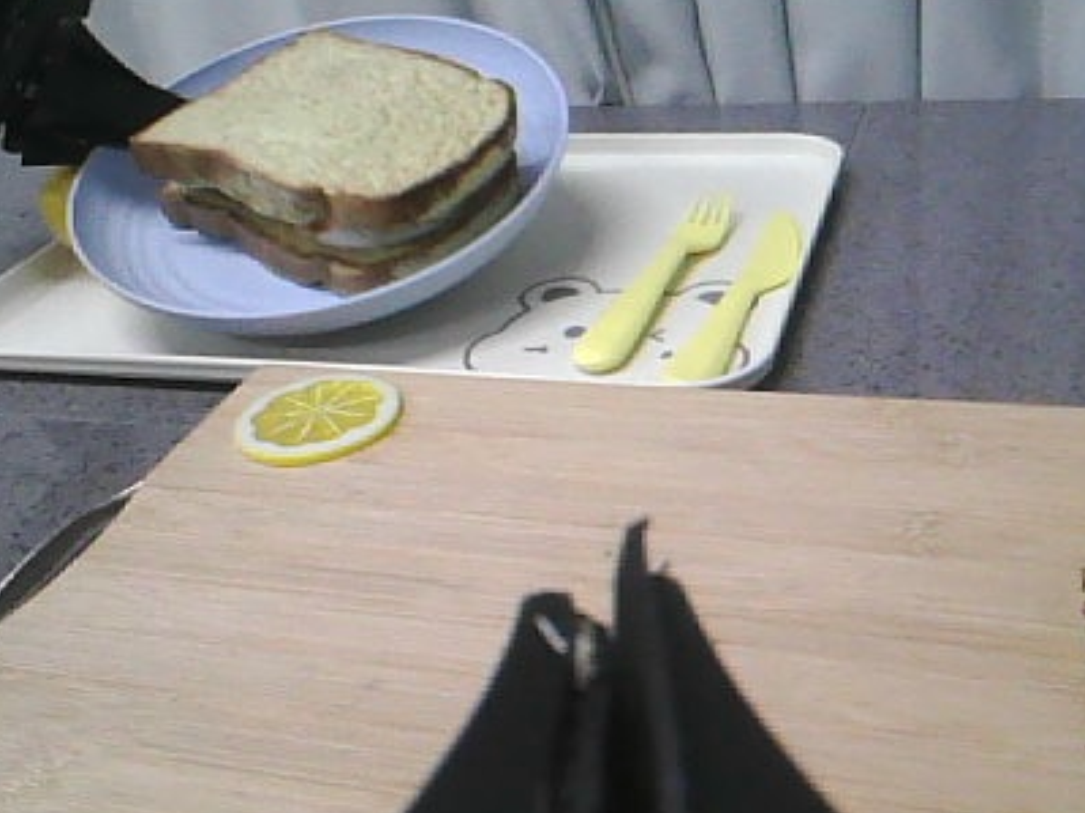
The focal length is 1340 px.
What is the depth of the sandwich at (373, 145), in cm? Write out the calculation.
Real size ≈ 13.7 cm
Edges: (220, 236), (487, 78)
Apparent size = √((487 - 220)² + (236 - 78)²) = 310 px
Distance from the camera = focal length · real size / apparent size = 1340 · 13.7 / 310 = 59.2 cm
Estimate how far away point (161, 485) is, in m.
0.451
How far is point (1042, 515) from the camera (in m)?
0.382
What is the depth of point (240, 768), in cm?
33.0
